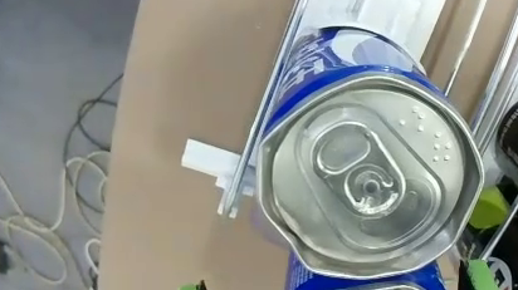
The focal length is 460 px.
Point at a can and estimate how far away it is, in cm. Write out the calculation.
Location: (370, 170)
Endpoints: (273, 226), (439, 90)
Size in the image = sqrt((439 - 273)**2 + (226 - 90)**2) = 215 px
Physical size ~ 4.9 cm
Depth = focal length * physical size / size in the image = 460 * 4.9 / 215 = 10.5 cm
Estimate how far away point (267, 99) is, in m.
0.238
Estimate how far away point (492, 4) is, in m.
0.218
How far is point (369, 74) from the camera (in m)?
0.098
